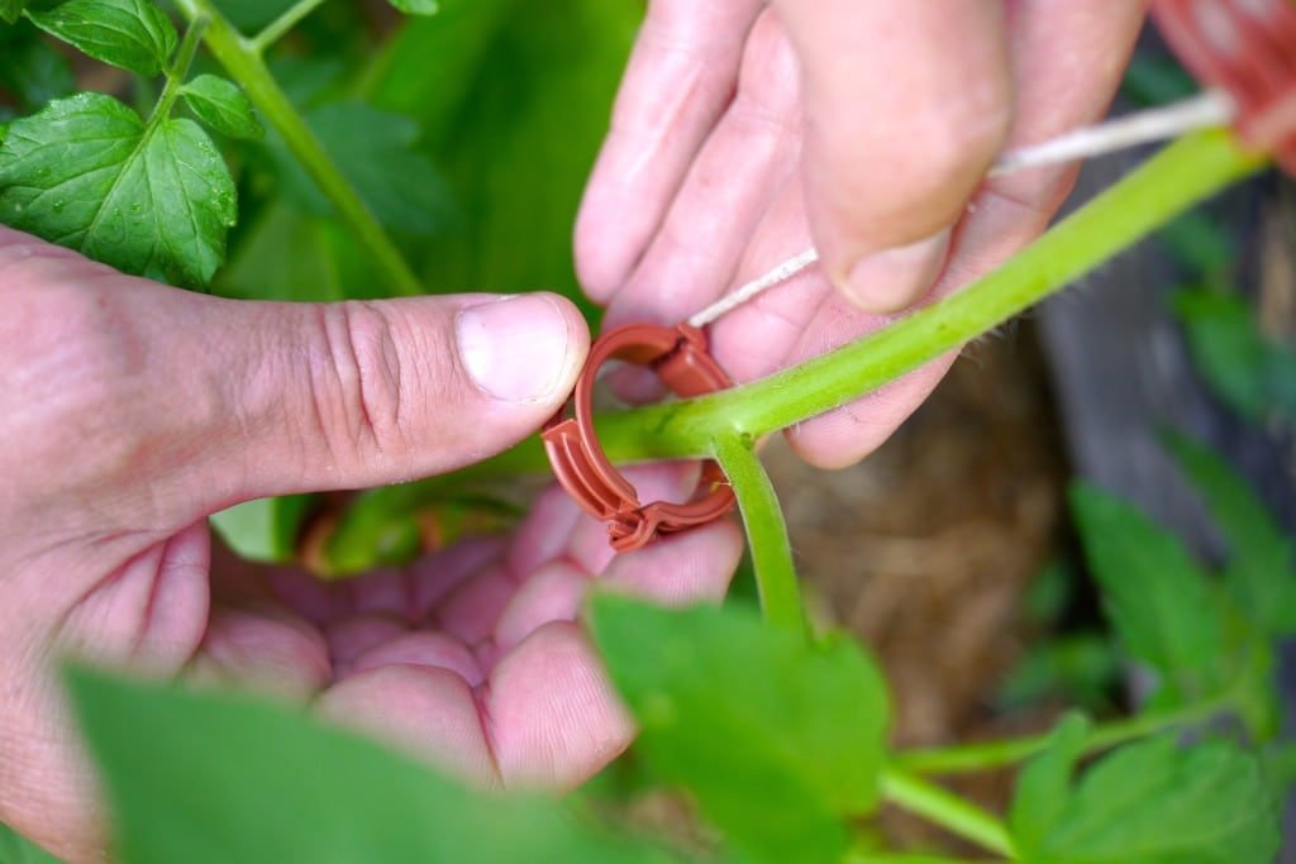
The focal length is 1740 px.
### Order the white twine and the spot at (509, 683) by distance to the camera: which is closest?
the white twine

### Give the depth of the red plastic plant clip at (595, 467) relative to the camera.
23.6 cm

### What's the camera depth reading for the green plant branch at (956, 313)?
21.6 cm

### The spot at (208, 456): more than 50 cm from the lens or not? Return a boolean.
false

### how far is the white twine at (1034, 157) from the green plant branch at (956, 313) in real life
2.2 cm

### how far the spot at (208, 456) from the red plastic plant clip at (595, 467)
5.2 cm

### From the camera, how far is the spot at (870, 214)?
21.0 cm

